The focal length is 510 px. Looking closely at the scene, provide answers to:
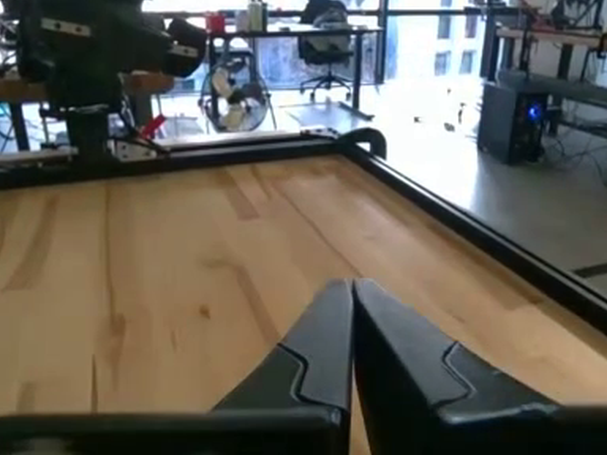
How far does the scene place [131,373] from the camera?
0.35 m

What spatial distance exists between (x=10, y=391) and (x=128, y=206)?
316 millimetres

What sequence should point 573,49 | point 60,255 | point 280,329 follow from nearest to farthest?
point 280,329, point 60,255, point 573,49

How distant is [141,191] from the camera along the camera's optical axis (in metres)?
0.66

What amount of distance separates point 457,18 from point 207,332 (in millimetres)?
4850

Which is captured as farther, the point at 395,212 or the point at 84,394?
the point at 395,212

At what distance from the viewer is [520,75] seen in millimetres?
3480

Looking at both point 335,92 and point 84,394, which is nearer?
point 84,394

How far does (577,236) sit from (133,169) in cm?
229.8

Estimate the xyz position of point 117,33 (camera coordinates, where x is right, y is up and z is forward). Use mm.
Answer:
(-189, 197, 520)

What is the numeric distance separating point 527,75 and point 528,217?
1326 millimetres

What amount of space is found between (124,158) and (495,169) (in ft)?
9.80

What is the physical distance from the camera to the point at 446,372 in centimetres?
6.7

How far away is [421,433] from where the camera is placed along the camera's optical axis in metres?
0.07

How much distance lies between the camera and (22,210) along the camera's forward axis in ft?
1.99

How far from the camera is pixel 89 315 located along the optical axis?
0.41 metres

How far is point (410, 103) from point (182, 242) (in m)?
4.40

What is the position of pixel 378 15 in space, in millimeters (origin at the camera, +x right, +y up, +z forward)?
(682, 1930, 4621)

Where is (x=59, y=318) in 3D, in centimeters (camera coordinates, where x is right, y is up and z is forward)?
(-19.2, -7.1, 40.7)

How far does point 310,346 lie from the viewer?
0.07 meters

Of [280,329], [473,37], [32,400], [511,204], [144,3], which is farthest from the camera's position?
[473,37]

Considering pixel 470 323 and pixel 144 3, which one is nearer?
pixel 470 323

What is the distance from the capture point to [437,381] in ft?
0.21
